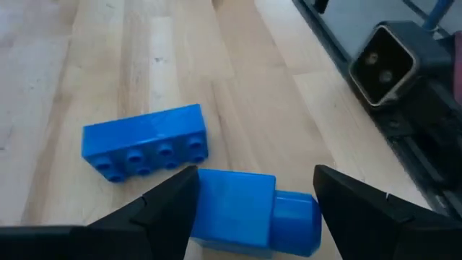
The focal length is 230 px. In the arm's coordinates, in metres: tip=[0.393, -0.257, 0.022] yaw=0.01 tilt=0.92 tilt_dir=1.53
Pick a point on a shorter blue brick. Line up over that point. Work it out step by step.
Shorter blue brick: at (242, 211)
Spot straight below the gripper: (254, 173)
Gap right in the image ≈ -0.006 m
Gap up in the image ≈ -0.018 m
Image right, in the arm's axes = (cos(yaw), sin(yaw)) = (cos(0.01), sin(0.01)) = (1.000, 0.010)
Image up, in the arm's axes = (-sin(yaw), cos(yaw)) = (-0.010, 1.000)
Move = gap right × image right + gap up × image up = -0.006 × (1.000, 0.010) + (-0.018) × (-0.010, 1.000) = (-0.006, -0.018) m
Goal = tip + move = (0.393, -0.257) + (-0.006, -0.018) = (0.387, -0.275) m
Length of the move = √((-0.006)² + (-0.018)²) = 0.019 m
Lined up before moving (within 0.02 m)? 0.019 < 0.02, so yes
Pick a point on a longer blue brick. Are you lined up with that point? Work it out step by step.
Longer blue brick: at (145, 141)
Spot straight below the gripper: (254, 173)
Gap right in the image ≈ -0.054 m
Gap up in the image ≈ 0.017 m
Image right, in the arm's axes = (cos(yaw), sin(yaw)) = (cos(0.01), sin(0.01)) = (1.000, 0.010)
Image up, in the arm's axes = (-sin(yaw), cos(yaw)) = (-0.010, 1.000)
Move = gap right × image right + gap up × image up = -0.054 × (1.000, 0.010) + 0.017 × (-0.010, 1.000) = (-0.054, 0.016) m
Goal = tip + move = (0.393, -0.257) + (-0.054, 0.016) = (0.339, -0.241) m
Length of the move = √((-0.054)² + 0.016²) = 0.056 m
Lined up (within 0.02 m)? 0.056 ≥ 0.02, so no
